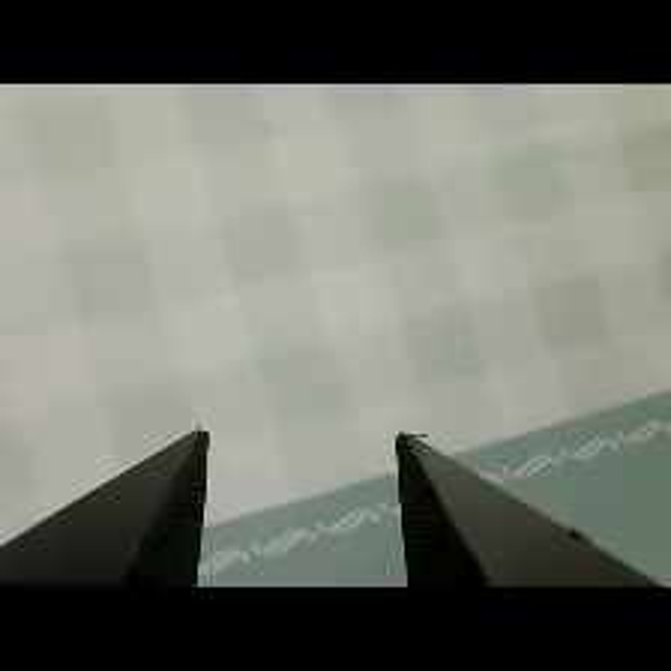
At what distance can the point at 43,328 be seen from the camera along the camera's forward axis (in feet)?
1.142

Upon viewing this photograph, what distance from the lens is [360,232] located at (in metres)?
0.382

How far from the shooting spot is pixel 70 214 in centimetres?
35.7

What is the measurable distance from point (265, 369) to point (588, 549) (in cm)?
29.5

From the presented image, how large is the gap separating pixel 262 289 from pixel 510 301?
0.136 metres

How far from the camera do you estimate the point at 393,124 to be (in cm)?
39.4

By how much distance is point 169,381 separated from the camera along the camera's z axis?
0.355m

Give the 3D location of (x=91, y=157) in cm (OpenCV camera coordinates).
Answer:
(-11.1, -9.6, 36.2)

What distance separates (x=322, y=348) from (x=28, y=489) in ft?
0.515

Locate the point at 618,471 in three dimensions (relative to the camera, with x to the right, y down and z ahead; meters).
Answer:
(0.167, 0.068, 0.392)

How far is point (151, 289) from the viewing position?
14.13 inches

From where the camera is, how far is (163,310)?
14.12 inches

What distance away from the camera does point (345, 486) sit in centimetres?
36.5

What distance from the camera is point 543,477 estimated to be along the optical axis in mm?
384

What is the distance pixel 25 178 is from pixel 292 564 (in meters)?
0.232

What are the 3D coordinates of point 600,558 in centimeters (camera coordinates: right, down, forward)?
(2.9, 2.1, 7.2)

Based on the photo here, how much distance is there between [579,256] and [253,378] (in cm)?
19.5

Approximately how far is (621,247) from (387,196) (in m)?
0.138
